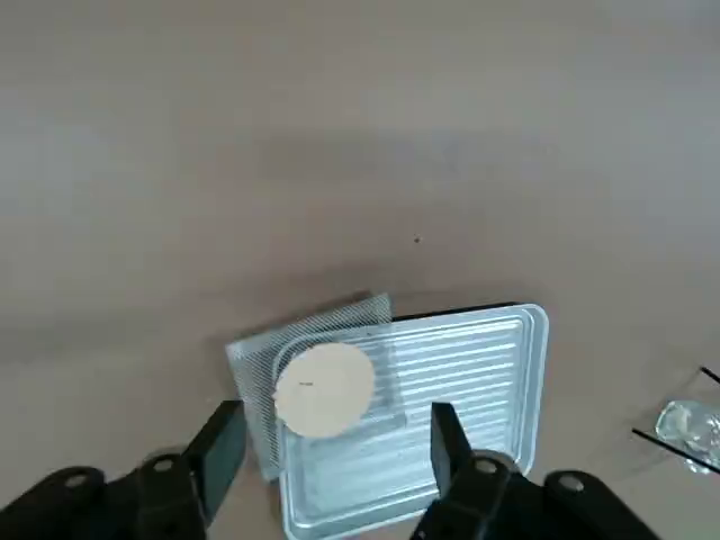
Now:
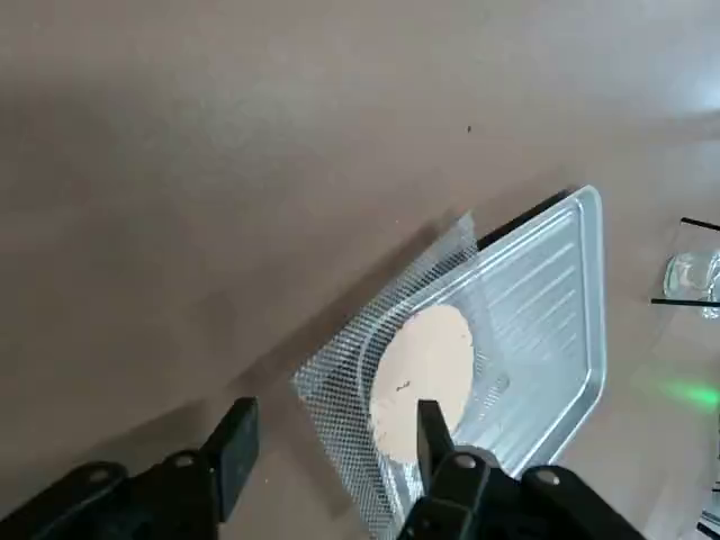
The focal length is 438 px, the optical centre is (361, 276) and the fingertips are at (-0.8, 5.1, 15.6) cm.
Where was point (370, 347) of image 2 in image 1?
[287, 351]
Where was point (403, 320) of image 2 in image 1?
[314, 344]
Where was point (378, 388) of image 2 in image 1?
[284, 377]
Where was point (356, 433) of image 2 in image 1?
[264, 397]
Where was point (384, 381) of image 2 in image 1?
[290, 375]
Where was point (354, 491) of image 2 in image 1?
[255, 433]
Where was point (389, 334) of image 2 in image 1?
[302, 349]
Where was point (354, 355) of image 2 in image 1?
[272, 350]
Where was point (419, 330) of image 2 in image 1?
[326, 354]
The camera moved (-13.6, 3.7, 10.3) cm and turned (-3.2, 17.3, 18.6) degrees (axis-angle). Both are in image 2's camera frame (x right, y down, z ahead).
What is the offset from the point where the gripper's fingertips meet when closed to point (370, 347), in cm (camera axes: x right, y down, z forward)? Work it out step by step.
Match in image 1: (287, 351)
Lens distortion: small
With the camera's turn undone = (287, 351) rotated by (3.2, -17.3, -18.6) degrees = (171, 376)
Parallax in x = 171 - 370 = -199 px
Pixels from centre = 171 - 361 = -190 px
Depth = (focal length × move right - pixels from centre × move ahead) / parallax = (438 × (-13.6) - (-190) × 10.3) / (-199) = (-5956.8 - (-1957)) / (-199) = -3999.8 / (-199) = 20.1 cm
Right of the camera = (x - centre x) × depth / focal length = (370 - 361) × 20.1 / 438 = 0.4 cm
Down from the camera = (y - centre y) × depth / focal length = (347 - 276) × 20.1 / 438 = 3.3 cm
Offset = (right, down, depth) - fingertips = (0.4, 3.3, 20.1) - (-0.8, 5.1, 15.6) = (1.2, -1.8, 4.5) cm
Would closing now pinch that exact spot? no
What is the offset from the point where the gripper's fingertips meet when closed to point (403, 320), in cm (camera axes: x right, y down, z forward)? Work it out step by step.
Match in image 1: (314, 344)
Lens distortion: small
With the camera's turn undone = (314, 344) rotated by (3.2, -17.3, -18.6) degrees = (198, 358)
Parallax in x = 198 - 403 = -205 px
Pixels from centre = 198 - 361 = -163 px
Depth = (focal length × move right - pixels from centre × move ahead) / parallax = (438 × (-13.6) - (-163) × 10.3) / (-205) = (-5956.8 - (-1678.9)) / (-205) = -4277.9 / (-205) = 20.9 cm
Right of the camera = (x - centre x) × depth / focal length = (403 - 361) × 20.9 / 438 = 2.0 cm
Down from the camera = (y - centre y) × depth / focal length = (320 - 276) × 20.9 / 438 = 2.1 cm
Offset = (right, down, depth) - fingertips = (2.0, 2.1, 20.9) - (-0.8, 5.1, 15.6) = (2.8, -3.0, 5.3) cm
Would closing now pinch that exact spot? no
